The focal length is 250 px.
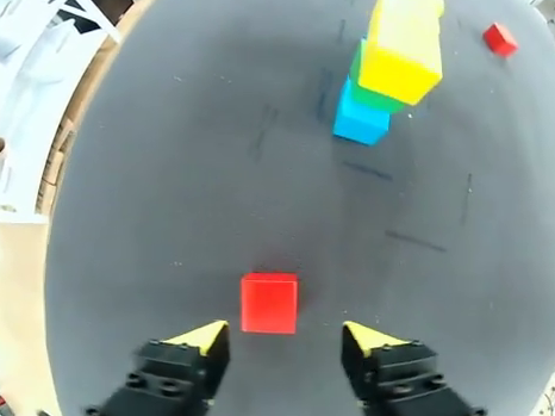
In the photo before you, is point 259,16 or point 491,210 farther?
point 259,16

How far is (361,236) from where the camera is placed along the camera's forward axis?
0.522ft

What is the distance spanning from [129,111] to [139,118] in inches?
0.66

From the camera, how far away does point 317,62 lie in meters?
0.17

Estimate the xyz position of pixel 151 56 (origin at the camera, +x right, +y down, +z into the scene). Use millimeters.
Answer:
(-117, -144, 182)

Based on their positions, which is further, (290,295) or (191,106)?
(191,106)

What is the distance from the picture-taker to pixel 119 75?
18.2 centimetres

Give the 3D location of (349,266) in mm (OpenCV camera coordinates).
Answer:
(48, 38, 157)

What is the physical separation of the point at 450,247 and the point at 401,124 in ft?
0.33

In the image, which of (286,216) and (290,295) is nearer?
(290,295)

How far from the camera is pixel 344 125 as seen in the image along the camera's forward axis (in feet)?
0.49

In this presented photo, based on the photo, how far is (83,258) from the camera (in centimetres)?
16.6

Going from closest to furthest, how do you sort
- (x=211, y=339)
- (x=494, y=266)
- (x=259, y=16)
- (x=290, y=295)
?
(x=211, y=339) → (x=290, y=295) → (x=494, y=266) → (x=259, y=16)

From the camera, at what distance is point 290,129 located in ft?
0.55

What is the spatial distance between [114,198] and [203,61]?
132 mm

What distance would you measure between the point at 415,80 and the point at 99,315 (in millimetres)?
267

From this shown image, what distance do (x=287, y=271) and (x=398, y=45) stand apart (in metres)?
0.14

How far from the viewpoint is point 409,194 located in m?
0.16

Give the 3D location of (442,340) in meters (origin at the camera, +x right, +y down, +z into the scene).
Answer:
(0.132, 0.102, 0.147)

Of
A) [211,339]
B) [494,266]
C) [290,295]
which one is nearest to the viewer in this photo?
[211,339]

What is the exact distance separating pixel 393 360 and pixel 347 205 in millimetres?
110

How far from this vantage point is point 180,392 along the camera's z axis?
0.06 meters

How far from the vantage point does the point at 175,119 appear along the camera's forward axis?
0.17 meters
